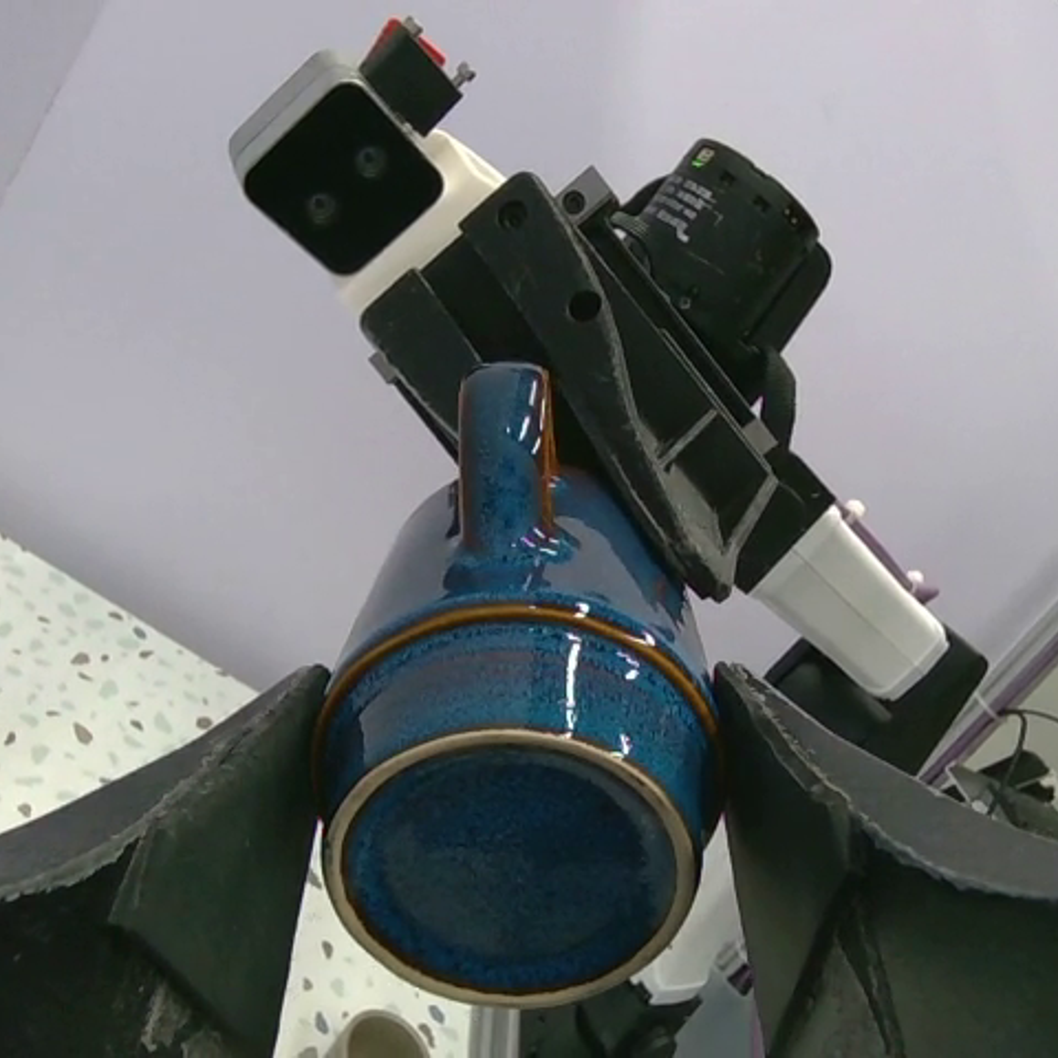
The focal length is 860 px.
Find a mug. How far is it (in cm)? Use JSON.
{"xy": [519, 783], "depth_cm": 10.9}
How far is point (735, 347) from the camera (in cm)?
30.4
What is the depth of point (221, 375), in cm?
79.7
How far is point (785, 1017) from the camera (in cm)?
9.9
